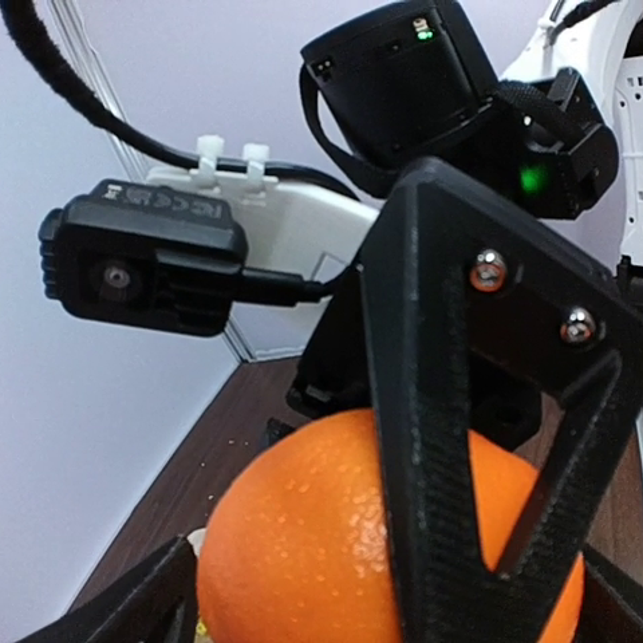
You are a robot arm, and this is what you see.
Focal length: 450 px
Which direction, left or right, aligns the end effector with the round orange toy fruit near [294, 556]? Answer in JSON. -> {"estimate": "left"}
